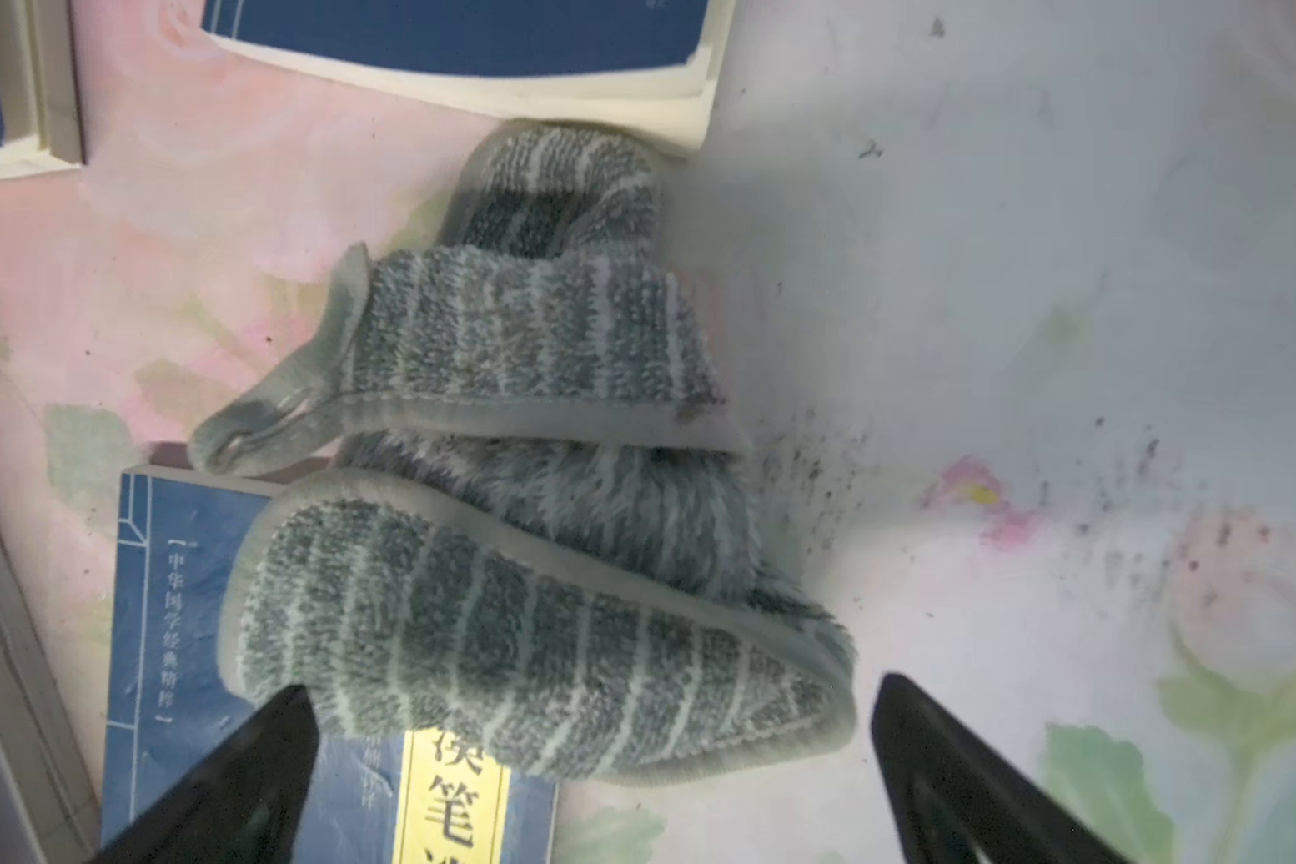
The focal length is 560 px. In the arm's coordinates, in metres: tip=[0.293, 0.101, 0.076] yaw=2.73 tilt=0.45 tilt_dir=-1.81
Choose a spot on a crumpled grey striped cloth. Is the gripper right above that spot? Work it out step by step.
Crumpled grey striped cloth: pixel (524, 348)
Going straight down, the gripper lands at: (577, 670)
Offset right in the image ≈ -0.012 m
Offset up in the image ≈ 0.054 m
Image right, in the arm's axes = (cos(yaw), sin(yaw)) = (cos(2.73), sin(2.73)) = (-0.916, 0.400)
Image up, in the arm's axes = (-sin(yaw), cos(yaw)) = (-0.400, -0.916)
Move = offset right × image right + offset up × image up = -0.012 × (-0.916, 0.400) + 0.054 × (-0.400, -0.916) = (-0.011, -0.054) m
Goal = tip + move = (0.293, 0.101) + (-0.011, -0.054) = (0.282, 0.047) m
Length of the move = √((-0.011)² + (-0.054)²) = 0.055 m
Lined up (within 0.02 m)? 0.055 ≥ 0.02, so no
